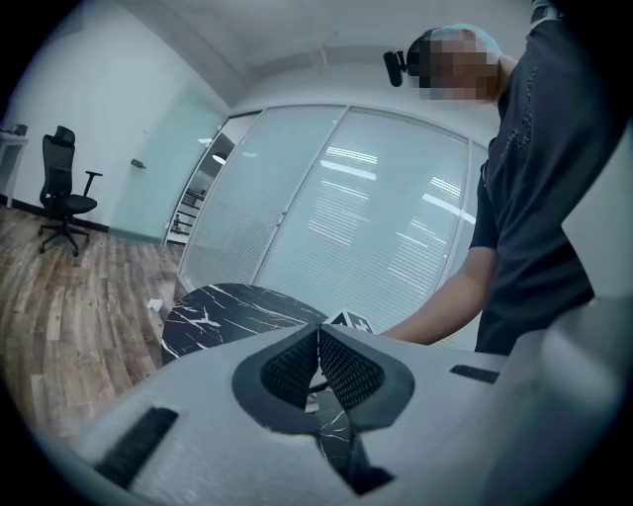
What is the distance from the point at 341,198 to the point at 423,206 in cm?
53.0

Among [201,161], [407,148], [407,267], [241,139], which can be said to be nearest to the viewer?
[407,267]

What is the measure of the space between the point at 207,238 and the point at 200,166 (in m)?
1.68

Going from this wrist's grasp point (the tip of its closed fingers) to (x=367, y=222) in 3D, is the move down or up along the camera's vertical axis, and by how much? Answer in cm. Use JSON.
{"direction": "up", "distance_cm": 23.1}

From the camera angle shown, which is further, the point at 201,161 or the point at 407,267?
the point at 201,161

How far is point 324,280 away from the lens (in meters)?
0.91

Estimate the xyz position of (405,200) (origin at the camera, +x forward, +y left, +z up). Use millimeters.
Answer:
(834, -555, 324)

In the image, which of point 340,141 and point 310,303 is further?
point 340,141

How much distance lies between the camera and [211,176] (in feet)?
7.10

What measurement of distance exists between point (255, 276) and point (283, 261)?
25.2 cm

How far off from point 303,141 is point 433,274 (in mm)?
1403

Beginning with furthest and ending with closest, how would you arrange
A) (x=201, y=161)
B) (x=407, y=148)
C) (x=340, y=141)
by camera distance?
(x=201, y=161) → (x=340, y=141) → (x=407, y=148)

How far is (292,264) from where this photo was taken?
985mm

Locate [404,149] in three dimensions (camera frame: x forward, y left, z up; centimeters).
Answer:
(87.2, -63.6, 74.4)

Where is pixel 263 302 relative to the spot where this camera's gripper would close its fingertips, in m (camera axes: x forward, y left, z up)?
(0.531, 0.250, -0.182)

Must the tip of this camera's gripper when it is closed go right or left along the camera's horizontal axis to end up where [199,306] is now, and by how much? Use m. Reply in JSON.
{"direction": "left", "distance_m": 0.372}

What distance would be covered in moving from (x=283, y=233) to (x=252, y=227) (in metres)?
0.29

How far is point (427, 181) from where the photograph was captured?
800 millimetres

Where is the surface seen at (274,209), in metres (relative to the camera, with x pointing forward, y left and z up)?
(1.090, 0.321, 0.324)

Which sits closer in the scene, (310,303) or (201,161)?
(310,303)

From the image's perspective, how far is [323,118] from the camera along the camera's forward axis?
3.653 ft

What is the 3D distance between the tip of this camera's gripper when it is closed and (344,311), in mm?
142

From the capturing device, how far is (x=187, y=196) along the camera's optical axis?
1.97 metres

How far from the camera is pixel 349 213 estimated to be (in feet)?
3.03

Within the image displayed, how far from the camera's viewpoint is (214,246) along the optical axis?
4.083ft

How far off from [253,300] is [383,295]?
0.69 metres

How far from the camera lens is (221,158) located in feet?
7.08
